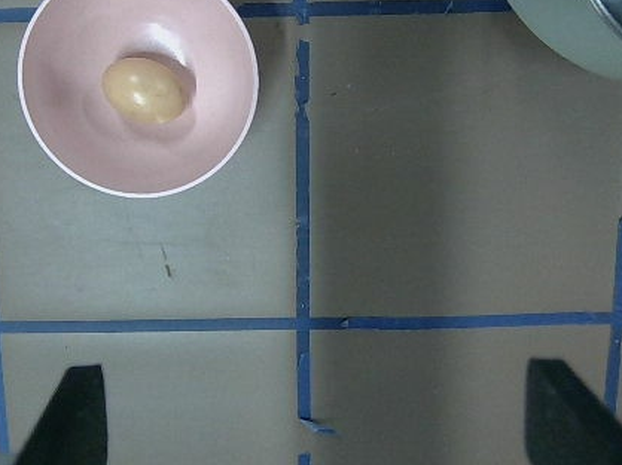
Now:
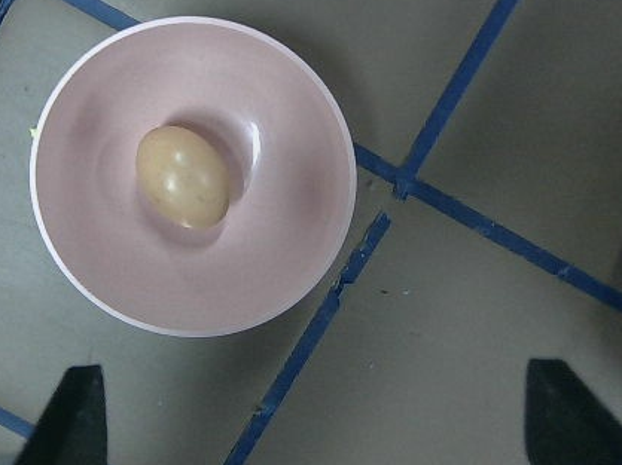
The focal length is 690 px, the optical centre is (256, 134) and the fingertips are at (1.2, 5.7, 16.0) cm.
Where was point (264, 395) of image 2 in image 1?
[295, 212]
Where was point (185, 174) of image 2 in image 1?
[141, 86]
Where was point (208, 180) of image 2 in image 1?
[159, 81]
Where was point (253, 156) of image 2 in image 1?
[185, 51]
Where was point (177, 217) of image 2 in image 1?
[152, 117]
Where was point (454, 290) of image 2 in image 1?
[381, 64]
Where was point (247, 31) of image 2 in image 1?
out of view
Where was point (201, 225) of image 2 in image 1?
[172, 115]
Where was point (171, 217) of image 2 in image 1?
[149, 120]
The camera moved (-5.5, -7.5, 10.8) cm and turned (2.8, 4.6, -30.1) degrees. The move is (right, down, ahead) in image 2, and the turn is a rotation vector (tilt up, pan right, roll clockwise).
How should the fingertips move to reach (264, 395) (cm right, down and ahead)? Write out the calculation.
In image 1: (295, 212)
Lens distortion: small
Corrected for the turn = (295, 212) rotated by (-2.8, -4.6, 30.1) degrees = (189, 240)
Parallax in y = 240 - 395 = -155 px
Pixels from centre = 240 - 134 = 106 px
Depth = (focal length * move down - pixels from centre * move ahead) / parallax = (690 * (-7.5) - 106 * 10.8) / (-155) = (-5175 - 1144.8) / (-155) = -6319.8 / (-155) = 40.8 cm
Right of the camera = (x - centre x) * depth / focal length = (264 - 256) * 40.8 / 690 = 0.5 cm
Down from the camera = (y - centre y) * depth / focal length = (395 - 134) * 40.8 / 690 = 15.4 cm
From the fingertips = (right, down, depth) - fingertips = (0.5, 15.4, 40.8) - (1.2, 5.7, 16.0) = (-0.7, 9.7, 24.8) cm
If I closed now, would that point be between the fingertips? no
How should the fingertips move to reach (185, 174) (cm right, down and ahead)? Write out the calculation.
In image 1: (141, 86)
Lens distortion: small
Corrected for the turn = (141, 86) rotated by (-2.8, -4.6, 30.1) degrees = (118, 52)
Parallax in y = 52 - 174 = -122 px
Pixels from centre = 52 - 134 = -82 px
Depth = (focal length * move down - pixels from centre * move ahead) / parallax = (690 * (-7.5) - (-82) * 10.8) / (-122) = (-5175 - (-885.6)) / (-122) = -4289.4 / (-122) = 35.2 cm
Right of the camera = (x - centre x) * depth / focal length = (185 - 256) * 35.2 / 690 = -3.6 cm
Down from the camera = (y - centre y) * depth / focal length = (174 - 134) * 35.2 / 690 = 2.0 cm
From the fingertips = (right, down, depth) - fingertips = (-3.6, 2.0, 35.2) - (1.2, 5.7, 16.0) = (-4.8, -3.7, 19.2) cm
If I closed now, would that point be between the fingertips? no
